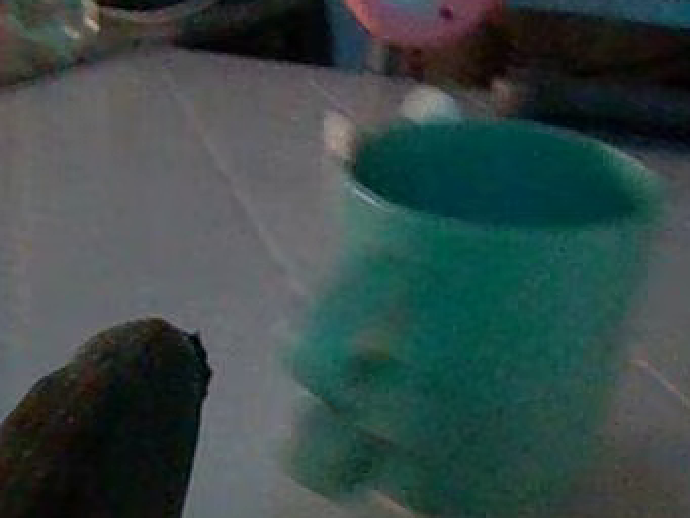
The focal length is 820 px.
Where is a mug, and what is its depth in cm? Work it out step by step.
Pixel: (458, 349)
Endpoints: (328, 283), (619, 356)
Size in the image = √((619 - 328)² + (356 - 283)²) = 300 px
Real size ≈ 6.9 cm
Distance = focal length · real size / size in the image = 820 · 6.9 / 300 = 18.9 cm
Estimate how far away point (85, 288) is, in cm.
30.9
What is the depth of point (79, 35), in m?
0.667
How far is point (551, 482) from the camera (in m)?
0.206
